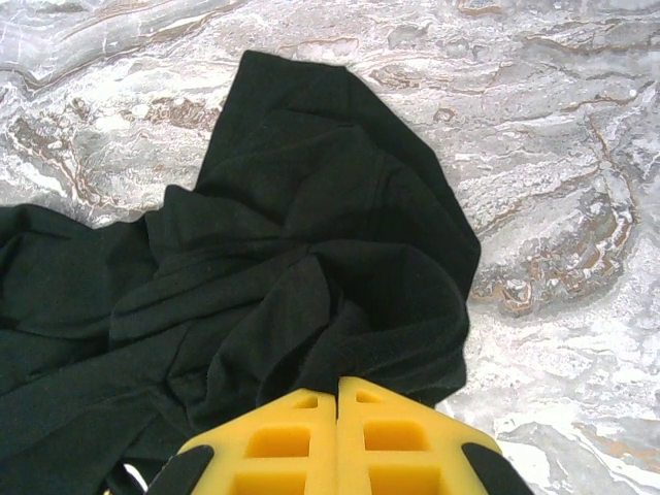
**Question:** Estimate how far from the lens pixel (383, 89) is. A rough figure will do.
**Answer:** It's about 31 cm away.

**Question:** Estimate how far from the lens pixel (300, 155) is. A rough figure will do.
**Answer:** It's about 29 cm away.

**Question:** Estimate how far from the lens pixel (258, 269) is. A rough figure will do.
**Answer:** It's about 26 cm away.

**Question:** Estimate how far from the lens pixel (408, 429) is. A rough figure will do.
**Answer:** It's about 7 cm away.

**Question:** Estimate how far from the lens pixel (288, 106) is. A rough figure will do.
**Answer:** It's about 32 cm away.

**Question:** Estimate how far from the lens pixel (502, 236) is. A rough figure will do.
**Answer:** It's about 27 cm away.

